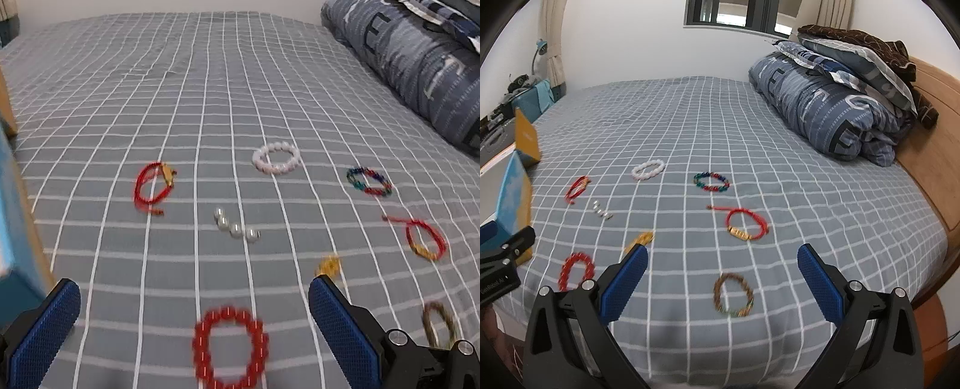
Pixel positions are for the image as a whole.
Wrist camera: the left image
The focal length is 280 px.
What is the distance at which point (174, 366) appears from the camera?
0.18m

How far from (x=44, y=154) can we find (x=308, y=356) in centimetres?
42.6

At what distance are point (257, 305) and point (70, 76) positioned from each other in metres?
0.71

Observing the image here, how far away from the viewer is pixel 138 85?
1.835ft

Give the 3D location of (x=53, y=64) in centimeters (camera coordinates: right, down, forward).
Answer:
(-55.5, -41.5, 66.2)

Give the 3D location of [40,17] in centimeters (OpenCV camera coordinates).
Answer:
(-87.6, -85.0, 86.3)

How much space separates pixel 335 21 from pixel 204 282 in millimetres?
1149

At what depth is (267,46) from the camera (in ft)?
2.77

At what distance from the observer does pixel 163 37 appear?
0.83 meters

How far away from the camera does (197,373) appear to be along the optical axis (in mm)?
180

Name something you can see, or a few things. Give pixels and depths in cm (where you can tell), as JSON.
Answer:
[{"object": "red bead bracelet", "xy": [230, 351]}, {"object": "gold tube", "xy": [424, 240], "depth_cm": 31.9}, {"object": "grey checked bed sheet", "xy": [196, 88], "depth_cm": 57.2}, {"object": "red cord bracelet", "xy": [153, 189]}, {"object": "white bead bracelet", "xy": [277, 158]}, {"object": "multicoloured bracelet", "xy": [369, 181]}]

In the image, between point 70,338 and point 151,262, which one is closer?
point 70,338

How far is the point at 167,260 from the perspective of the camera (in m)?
0.26

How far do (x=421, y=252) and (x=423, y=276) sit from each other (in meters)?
0.04

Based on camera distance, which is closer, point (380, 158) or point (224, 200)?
point (224, 200)

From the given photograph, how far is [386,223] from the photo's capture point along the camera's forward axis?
0.33 meters

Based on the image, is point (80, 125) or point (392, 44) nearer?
point (80, 125)

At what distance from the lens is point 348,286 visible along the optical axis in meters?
0.26
